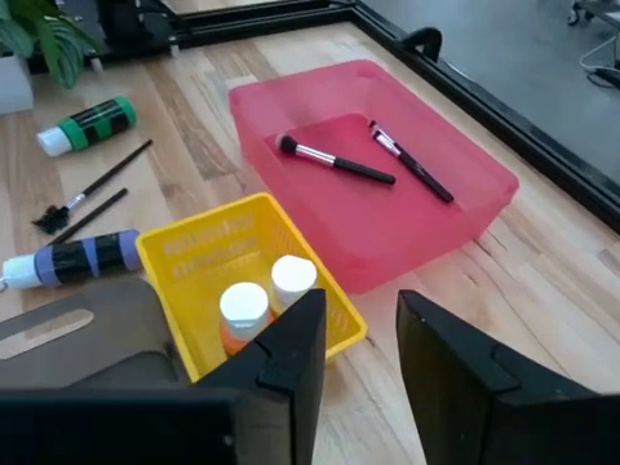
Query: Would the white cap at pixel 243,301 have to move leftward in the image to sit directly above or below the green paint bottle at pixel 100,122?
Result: Yes.
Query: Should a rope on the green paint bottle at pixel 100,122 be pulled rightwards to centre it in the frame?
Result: Yes.
